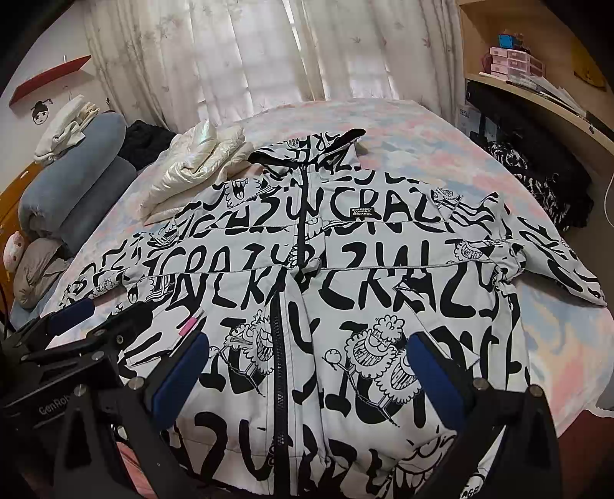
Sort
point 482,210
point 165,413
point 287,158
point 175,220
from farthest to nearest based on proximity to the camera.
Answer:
point 287,158 → point 175,220 → point 482,210 → point 165,413

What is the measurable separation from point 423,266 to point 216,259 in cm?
31.8

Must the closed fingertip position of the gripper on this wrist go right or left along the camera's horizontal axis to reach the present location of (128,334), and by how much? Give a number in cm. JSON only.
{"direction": "left", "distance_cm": 10.3}

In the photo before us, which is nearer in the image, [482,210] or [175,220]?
[482,210]

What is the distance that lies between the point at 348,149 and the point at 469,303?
1.447ft

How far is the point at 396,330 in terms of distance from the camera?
0.232 meters

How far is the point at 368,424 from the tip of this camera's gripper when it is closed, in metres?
0.119

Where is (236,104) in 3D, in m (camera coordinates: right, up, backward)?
(-0.447, 0.993, -1.174)

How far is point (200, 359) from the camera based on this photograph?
98 mm

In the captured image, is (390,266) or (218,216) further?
(218,216)

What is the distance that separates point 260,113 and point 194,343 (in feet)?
4.634

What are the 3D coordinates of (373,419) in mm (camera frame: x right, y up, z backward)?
(58, -137, -169)

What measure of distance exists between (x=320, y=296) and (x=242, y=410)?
16.1cm

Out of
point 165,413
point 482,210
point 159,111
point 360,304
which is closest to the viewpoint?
point 165,413

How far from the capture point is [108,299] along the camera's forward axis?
36.1 centimetres

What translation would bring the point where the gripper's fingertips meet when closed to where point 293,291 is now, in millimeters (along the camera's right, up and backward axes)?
(-17, 6, -138)

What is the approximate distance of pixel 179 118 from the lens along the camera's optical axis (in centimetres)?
112.1

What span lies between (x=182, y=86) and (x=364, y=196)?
1.416 m

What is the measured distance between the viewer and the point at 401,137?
60.6cm

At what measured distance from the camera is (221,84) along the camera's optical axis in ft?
3.429

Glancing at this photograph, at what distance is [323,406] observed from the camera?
17.5 cm

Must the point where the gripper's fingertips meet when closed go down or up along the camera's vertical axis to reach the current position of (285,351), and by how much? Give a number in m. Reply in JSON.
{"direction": "down", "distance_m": 0.051}

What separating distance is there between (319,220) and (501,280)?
30.2cm

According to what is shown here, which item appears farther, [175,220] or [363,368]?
[175,220]

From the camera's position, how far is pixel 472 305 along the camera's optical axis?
0.740ft

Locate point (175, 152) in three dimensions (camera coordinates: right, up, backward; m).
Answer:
(-0.367, 0.312, -0.526)

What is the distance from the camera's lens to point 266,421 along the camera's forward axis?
175mm
